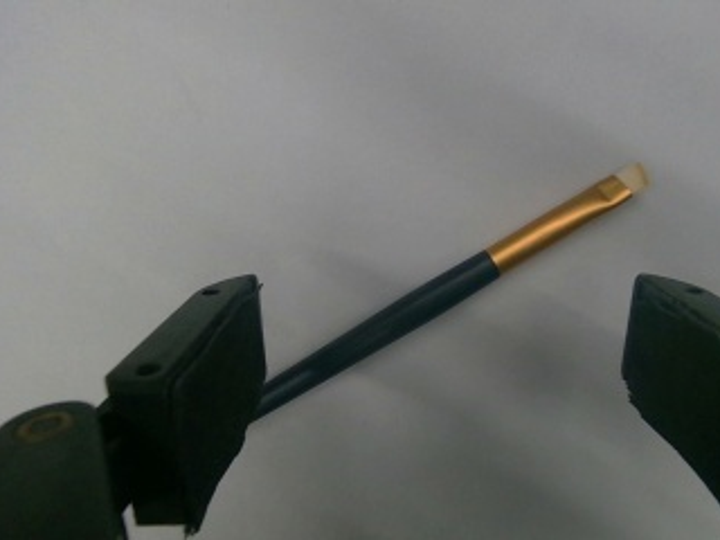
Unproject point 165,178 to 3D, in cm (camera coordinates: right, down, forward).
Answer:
(-4.7, -2.2, 12.2)

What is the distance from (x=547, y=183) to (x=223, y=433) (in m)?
0.09

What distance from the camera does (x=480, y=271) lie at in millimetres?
111

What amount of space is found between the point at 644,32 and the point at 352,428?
11.8 centimetres

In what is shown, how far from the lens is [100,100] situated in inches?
4.83

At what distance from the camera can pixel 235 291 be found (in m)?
0.09

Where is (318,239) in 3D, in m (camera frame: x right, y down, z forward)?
(-0.010, -0.007, 0.119)

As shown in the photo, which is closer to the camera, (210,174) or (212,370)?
(212,370)

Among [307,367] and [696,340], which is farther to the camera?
[307,367]

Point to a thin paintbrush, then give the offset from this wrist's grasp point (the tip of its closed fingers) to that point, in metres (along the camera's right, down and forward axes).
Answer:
(453,289), offset (0.004, -0.004, 0.000)

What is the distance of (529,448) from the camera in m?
0.12

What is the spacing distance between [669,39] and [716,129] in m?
0.02

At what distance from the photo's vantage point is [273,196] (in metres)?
0.12

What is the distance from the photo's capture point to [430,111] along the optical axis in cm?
11.5

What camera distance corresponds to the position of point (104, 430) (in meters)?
0.06

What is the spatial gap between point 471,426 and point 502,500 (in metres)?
0.02

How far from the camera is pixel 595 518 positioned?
11.6cm
